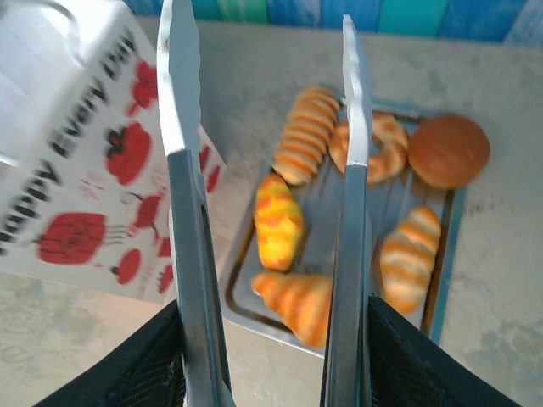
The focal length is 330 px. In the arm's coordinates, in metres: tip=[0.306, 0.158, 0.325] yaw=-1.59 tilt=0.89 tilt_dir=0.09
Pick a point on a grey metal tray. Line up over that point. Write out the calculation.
Grey metal tray: pixel (393, 198)
Where the gripper would land: (313, 333)
Gap right in the picture ≈ 0.109 m
Gap up in the picture ≈ 0.164 m
Picture right, in the arm's axes = (cos(yaw), sin(yaw)) = (cos(-1.59), sin(-1.59)) = (-0.019, -1.000)
Picture up, in the arm's axes = (-sin(yaw), cos(yaw)) = (1.000, -0.019)
Move = gap right × picture right + gap up × picture up = 0.109 × (-0.019, -1.000) + 0.164 × (1.000, -0.019) = (0.162, -0.112) m
Goal = tip + move = (0.306, 0.158) + (0.162, -0.112) = (0.468, 0.046) m
Length of the move = √(0.162² + (-0.112)²) = 0.197 m
Lined up to begin with (within 0.02 m)? 0.197 ≥ 0.02, so no
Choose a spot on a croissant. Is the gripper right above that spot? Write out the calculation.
Croissant: pixel (410, 248)
Where the gripper would land: (313, 333)
Gap right in the picture ≈ 0.111 m
Gap up in the picture ≈ 0.089 m
Picture right, in the arm's axes = (cos(yaw), sin(yaw)) = (cos(-1.59), sin(-1.59)) = (-0.019, -1.000)
Picture up, in the arm's axes = (-sin(yaw), cos(yaw)) = (1.000, -0.019)
Move = gap right × picture right + gap up × picture up = 0.111 × (-0.019, -1.000) + 0.089 × (1.000, -0.019) = (0.087, -0.113) m
Goal = tip + move = (0.306, 0.158) + (0.087, -0.113) = (0.393, 0.045) m
Length of the move = √(0.087² + (-0.113)²) = 0.143 m
Lined up (within 0.02 m)? 0.143 ≥ 0.02, so no
